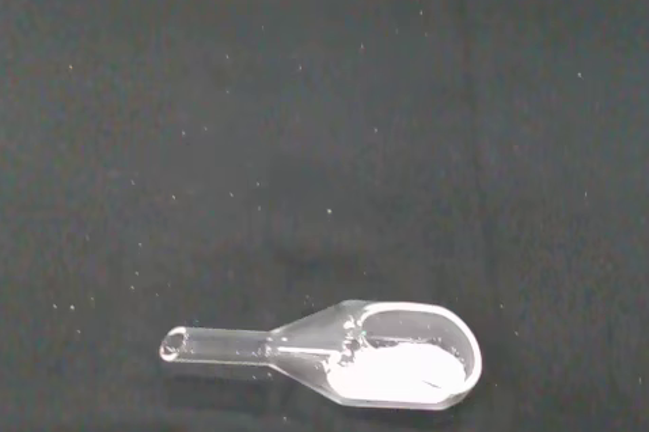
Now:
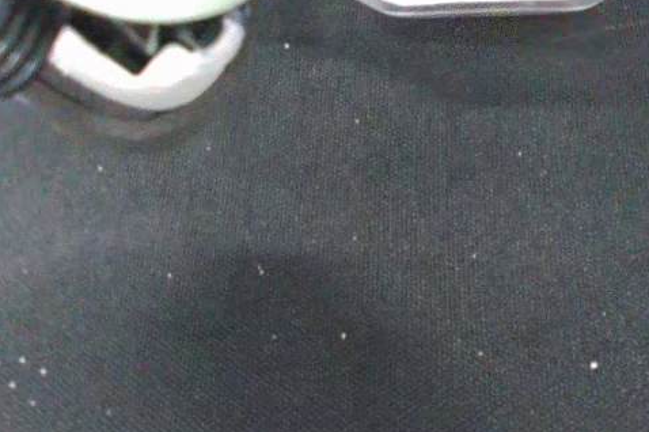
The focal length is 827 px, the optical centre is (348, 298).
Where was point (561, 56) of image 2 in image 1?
[428, 428]
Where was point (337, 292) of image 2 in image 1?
out of view
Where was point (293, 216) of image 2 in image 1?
out of view
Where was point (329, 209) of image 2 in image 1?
out of view
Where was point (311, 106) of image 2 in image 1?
out of view
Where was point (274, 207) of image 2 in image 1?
out of view
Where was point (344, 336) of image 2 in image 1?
out of view
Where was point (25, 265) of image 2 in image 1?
out of view
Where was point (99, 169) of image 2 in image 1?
out of view
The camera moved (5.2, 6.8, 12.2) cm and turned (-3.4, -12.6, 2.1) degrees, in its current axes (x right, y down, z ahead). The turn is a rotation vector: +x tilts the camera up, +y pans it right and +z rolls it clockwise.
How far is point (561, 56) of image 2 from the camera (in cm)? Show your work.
Match in image 1: (428, 428)
Lens distortion: small
Corrected for the turn = (428, 428) rotated by (3.4, 12.6, -2.1) degrees = (621, 376)
Parallax in y = 376 - 56 = 320 px
Pixels from centre = 376 - 298 = 78 px
Depth = (focal length * move down - pixels from centre * move ahead) / parallax = (827 * 6.8 - 78 * 12.2) / 320 = (5623.6 - 951.6) / 320 = 4672 / 320 = 14.6 cm
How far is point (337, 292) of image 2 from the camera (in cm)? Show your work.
Match in image 1: out of view, so can't triangulate
Depth ~ 12.8 cm
